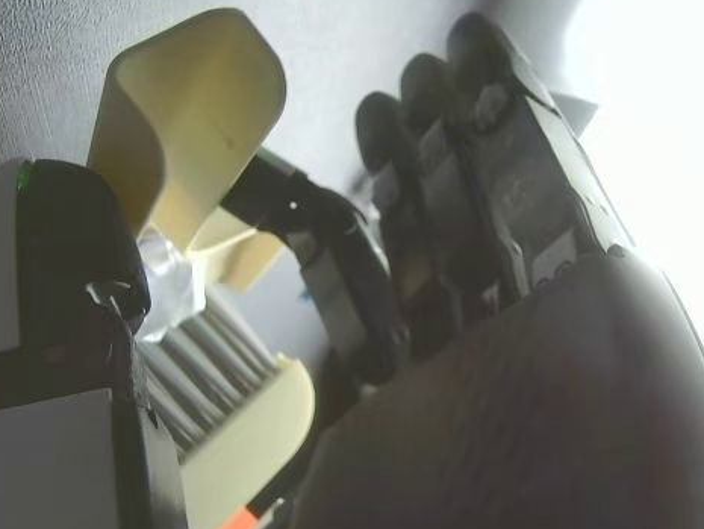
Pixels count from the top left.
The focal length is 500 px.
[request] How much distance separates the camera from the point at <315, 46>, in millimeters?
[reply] 219 mm
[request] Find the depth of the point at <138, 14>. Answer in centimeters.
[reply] 15.3 cm
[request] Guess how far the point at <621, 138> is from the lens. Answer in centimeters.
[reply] 31.7 cm
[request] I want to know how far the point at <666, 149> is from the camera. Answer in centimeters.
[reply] 30.3 cm
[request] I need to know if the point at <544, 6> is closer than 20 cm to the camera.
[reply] Nope
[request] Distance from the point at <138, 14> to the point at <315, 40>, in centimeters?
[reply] 8.1 cm
